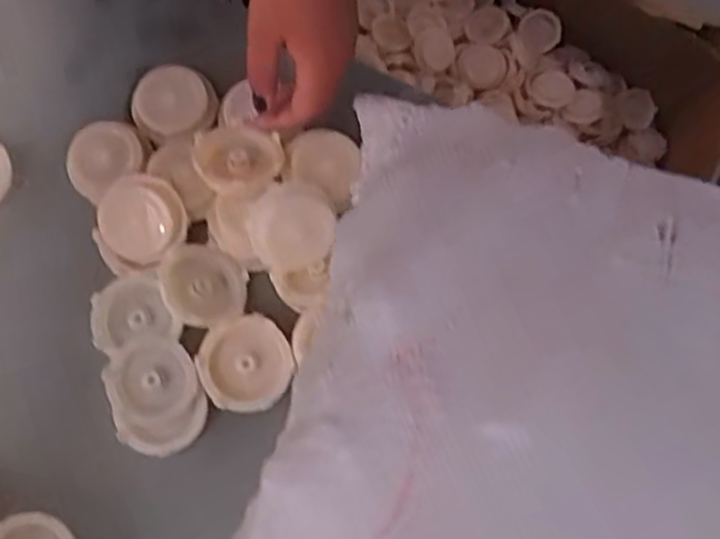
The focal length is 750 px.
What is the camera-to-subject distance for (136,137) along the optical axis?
51.9cm

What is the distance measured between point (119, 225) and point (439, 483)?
0.303 m

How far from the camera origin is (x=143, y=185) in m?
0.489

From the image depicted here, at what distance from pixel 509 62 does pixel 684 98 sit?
9.45 inches

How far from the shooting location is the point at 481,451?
0.920 ft

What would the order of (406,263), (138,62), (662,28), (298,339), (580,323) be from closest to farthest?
(580,323)
(406,263)
(298,339)
(138,62)
(662,28)

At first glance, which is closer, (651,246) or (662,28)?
(651,246)

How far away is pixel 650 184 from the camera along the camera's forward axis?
34.5cm

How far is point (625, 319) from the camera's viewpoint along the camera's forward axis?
0.302 m

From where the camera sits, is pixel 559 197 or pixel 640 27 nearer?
pixel 559 197

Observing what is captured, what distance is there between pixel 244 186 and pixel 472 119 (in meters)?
0.150

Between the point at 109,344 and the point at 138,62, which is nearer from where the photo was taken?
the point at 109,344

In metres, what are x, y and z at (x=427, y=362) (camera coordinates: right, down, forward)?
(0.028, 0.039, 0.314)

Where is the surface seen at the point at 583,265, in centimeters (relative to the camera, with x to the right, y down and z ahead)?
(9.3, -0.2, 31.7)

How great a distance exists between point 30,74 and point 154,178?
0.142 meters

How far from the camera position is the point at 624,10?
105.9 centimetres

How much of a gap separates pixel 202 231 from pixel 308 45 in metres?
0.148

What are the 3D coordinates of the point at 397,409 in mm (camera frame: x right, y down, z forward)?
(15, 58, 312)

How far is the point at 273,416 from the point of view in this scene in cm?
47.5

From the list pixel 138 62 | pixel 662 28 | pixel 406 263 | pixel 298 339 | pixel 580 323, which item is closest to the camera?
pixel 580 323

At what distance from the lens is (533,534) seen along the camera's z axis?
10.10 inches

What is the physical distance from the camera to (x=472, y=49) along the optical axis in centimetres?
103.5

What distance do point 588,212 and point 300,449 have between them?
16.6cm
